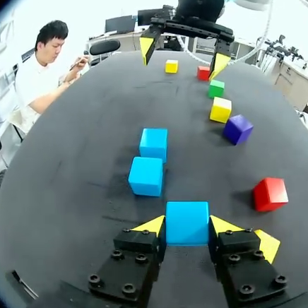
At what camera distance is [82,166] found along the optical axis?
192 millimetres

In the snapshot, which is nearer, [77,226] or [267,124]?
[77,226]

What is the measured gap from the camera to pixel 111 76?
382 mm

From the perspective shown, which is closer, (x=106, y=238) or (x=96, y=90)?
(x=106, y=238)

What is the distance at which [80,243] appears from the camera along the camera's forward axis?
129mm

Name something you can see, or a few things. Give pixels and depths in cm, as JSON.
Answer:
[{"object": "blue cube", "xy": [187, 222], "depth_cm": 9.1}]

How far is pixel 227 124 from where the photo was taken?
195mm

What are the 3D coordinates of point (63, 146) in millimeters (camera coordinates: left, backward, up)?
(157, -220, 14)

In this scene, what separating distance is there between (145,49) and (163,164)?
0.505ft

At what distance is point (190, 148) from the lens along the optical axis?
197 mm

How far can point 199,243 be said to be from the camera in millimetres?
82

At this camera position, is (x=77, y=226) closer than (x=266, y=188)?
No

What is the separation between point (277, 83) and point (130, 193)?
7.311ft

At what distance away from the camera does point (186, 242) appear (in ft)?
0.276

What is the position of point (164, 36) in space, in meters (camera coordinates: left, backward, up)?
(-0.040, -1.997, 2.020)

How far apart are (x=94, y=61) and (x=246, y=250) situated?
248.1cm

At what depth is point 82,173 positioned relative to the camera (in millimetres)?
185

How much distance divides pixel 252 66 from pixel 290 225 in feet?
2.192
